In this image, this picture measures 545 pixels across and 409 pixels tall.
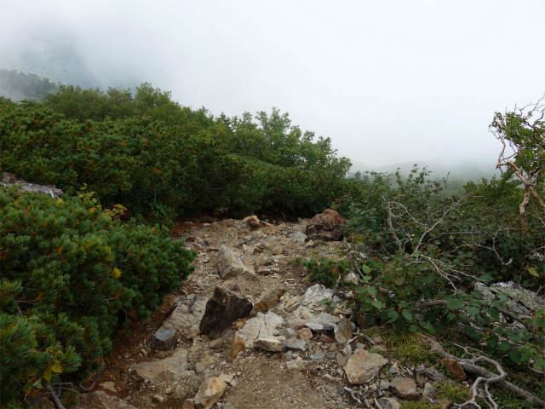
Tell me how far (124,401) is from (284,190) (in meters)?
9.46

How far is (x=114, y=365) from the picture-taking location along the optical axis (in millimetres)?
3035

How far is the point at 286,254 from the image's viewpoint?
6172 mm

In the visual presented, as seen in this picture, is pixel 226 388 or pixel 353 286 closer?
pixel 226 388

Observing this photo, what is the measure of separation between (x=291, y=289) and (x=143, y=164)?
12.9ft

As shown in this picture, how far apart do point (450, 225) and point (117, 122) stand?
8.16m

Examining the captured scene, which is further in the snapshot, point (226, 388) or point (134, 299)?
point (134, 299)

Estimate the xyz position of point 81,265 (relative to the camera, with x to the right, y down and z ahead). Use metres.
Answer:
(-1.65, 0.52, 2.63)

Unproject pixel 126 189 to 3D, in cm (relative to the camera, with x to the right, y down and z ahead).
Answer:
(-276, -28, 576)

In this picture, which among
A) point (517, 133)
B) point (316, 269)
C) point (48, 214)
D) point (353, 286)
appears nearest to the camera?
point (48, 214)

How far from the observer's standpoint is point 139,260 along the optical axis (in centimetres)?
340

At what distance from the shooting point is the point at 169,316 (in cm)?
382

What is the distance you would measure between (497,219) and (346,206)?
6090 mm

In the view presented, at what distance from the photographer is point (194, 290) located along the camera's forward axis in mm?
4781

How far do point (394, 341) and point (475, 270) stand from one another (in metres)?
2.40

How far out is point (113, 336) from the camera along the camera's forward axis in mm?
3326

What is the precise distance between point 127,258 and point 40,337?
1458 millimetres

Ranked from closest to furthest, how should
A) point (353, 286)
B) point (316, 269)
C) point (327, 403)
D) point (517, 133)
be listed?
point (327, 403) → point (353, 286) → point (316, 269) → point (517, 133)

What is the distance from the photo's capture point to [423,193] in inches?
269

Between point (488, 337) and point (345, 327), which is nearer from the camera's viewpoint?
point (488, 337)

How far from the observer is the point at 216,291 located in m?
3.70

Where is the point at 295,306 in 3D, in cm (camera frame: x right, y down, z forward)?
(30, 134, 402)

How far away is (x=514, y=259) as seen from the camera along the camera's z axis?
5133 mm
